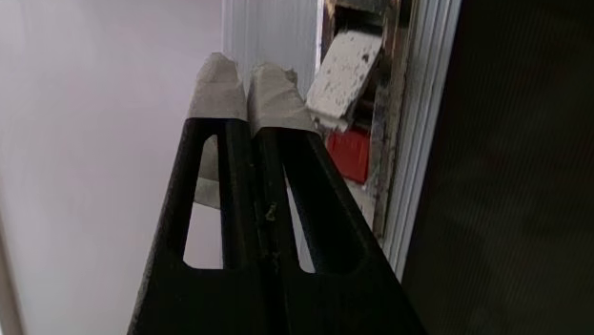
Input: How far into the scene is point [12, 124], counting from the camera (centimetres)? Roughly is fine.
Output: Approx. 77 centimetres
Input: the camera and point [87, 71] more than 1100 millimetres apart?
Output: No
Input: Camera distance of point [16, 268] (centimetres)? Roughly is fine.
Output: Approx. 99 centimetres
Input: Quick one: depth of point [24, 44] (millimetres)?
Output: Approx. 660 millimetres
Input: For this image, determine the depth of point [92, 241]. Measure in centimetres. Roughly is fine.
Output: Approx. 78 centimetres
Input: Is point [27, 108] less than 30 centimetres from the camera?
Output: No
